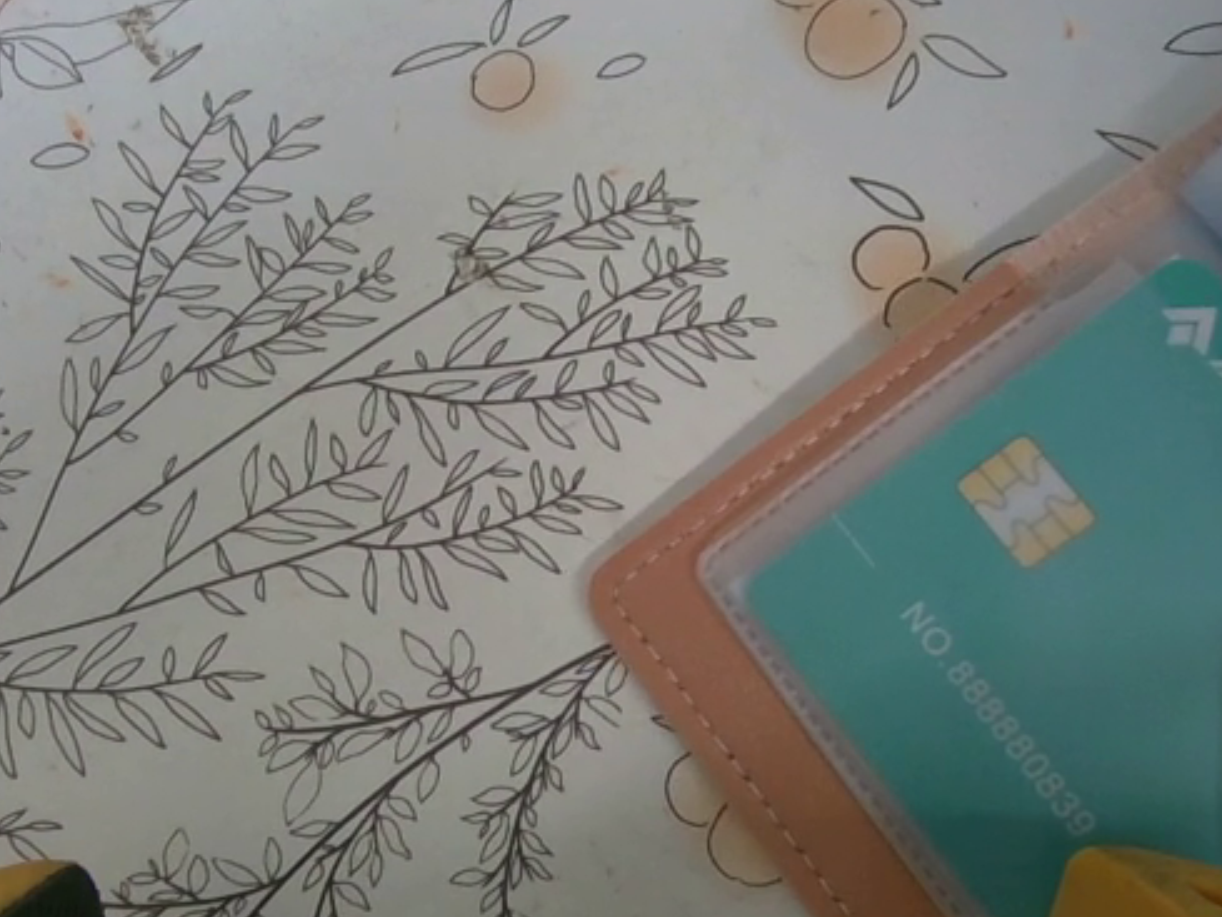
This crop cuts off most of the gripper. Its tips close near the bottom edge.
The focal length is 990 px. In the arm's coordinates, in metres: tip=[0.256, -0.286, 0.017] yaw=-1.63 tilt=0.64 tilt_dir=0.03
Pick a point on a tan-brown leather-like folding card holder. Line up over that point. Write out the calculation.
Tan-brown leather-like folding card holder: at (765, 790)
Going straight down, the gripper lands at: (582, 887)
Gap right in the picture: about 0.019 m
Gap up in the picture: about 0.010 m
Picture right, in the arm's axes = (cos(yaw), sin(yaw)) = (cos(-1.63), sin(-1.63)) = (-0.059, -0.998)
Picture up, in the arm's axes = (-sin(yaw), cos(yaw)) = (0.998, -0.059)
Move = gap right * picture right + gap up * picture up = 0.019 * (-0.059, -0.998) + 0.010 * (0.998, -0.059) = (0.009, -0.020) m
Goal = tip + move = (0.256, -0.286) + (0.009, -0.020) = (0.265, -0.306) m
Distance to move = sqrt(0.009^2 + (-0.020)^2) = 0.022 m
Already lined up (within 0.02 m)? 0.022 >= 0.02, so no
